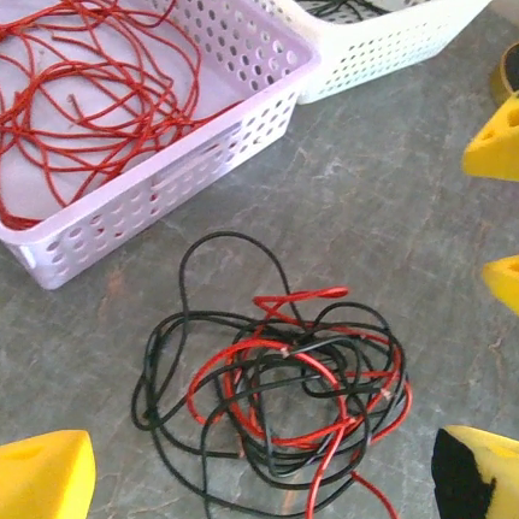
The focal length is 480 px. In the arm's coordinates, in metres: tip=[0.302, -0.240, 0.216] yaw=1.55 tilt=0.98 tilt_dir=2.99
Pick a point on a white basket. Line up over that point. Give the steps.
White basket: pixel (335, 36)
Going straight down, the gripper lands at: (194, 513)
Gap right in the picture ≈ 0.073 m
Gap up in the picture ≈ 0.289 m
Picture right, in the arm's axes = (cos(yaw), sin(yaw)) = (cos(1.55), sin(1.55)) = (0.021, 1.000)
Picture up, in the arm's axes = (-sin(yaw), cos(yaw)) = (-1.000, 0.021)
Move = gap right * picture right + gap up * picture up = 0.073 * (0.021, 1.000) + 0.289 * (-1.000, 0.021) = (-0.287, 0.079) m
New position = tip + move = (0.302, -0.240) + (-0.287, 0.079) = (0.015, -0.161) m
Distance to move = sqrt((-0.287)^2 + 0.079^2) = 0.298 m
Lined up before the move (within 0.02 m)? 0.298 >= 0.02, so no
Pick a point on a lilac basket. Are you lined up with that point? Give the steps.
Lilac basket: pixel (258, 63)
Going straight down, the gripper lands at: (194, 513)
Gap right in the picture ≈ 0.029 m
Gap up in the picture ≈ 0.325 m
Picture right, in the arm's axes = (cos(yaw), sin(yaw)) = (cos(1.55), sin(1.55)) = (0.021, 1.000)
Picture up, in the arm's axes = (-sin(yaw), cos(yaw)) = (-1.000, 0.021)
Move = gap right * picture right + gap up * picture up = 0.029 * (0.021, 1.000) + 0.325 * (-1.000, 0.021) = (-0.324, 0.036) m
New position = tip + move = (0.302, -0.240) + (-0.324, 0.036) = (-0.022, -0.204) m
Distance to move = sqrt((-0.324)^2 + 0.036^2) = 0.326 m
Lined up (within 0.02 m)? 0.326 >= 0.02, so no
